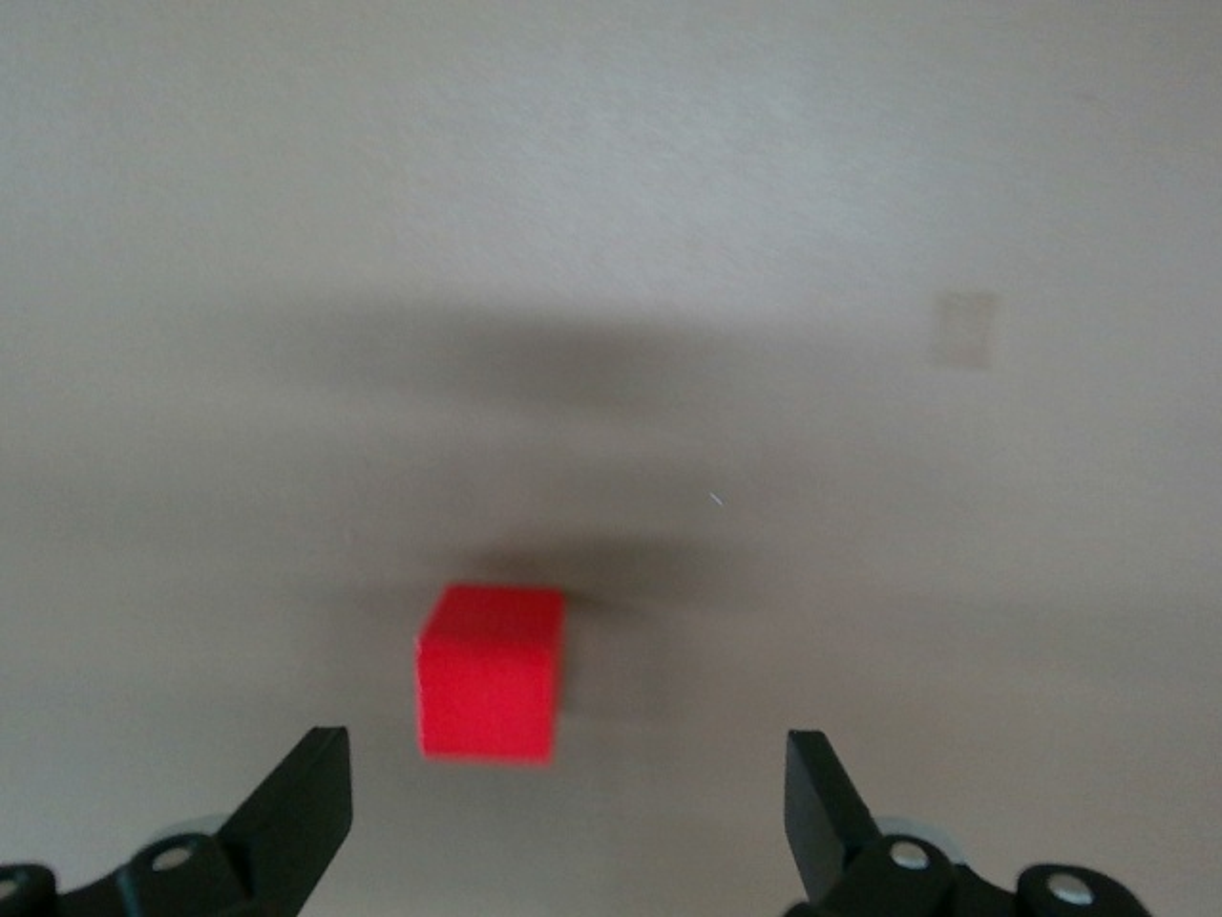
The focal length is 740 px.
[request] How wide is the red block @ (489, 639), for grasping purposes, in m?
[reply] 0.050 m
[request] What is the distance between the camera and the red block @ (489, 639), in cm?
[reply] Approximately 27.1 cm.
